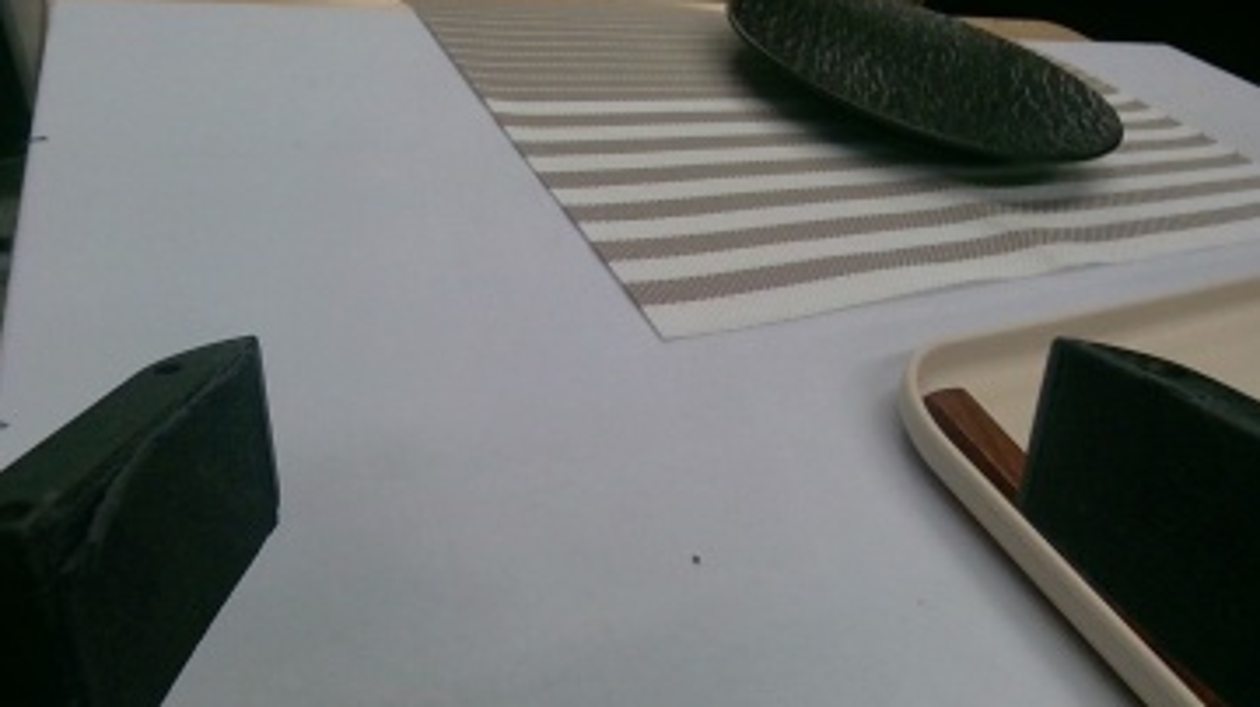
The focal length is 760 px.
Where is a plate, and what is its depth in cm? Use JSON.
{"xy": [922, 43], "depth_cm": 45.2}
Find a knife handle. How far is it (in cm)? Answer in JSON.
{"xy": [974, 432], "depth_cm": 19.8}
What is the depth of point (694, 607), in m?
0.162
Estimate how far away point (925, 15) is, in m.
0.468
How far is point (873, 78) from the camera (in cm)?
40.0
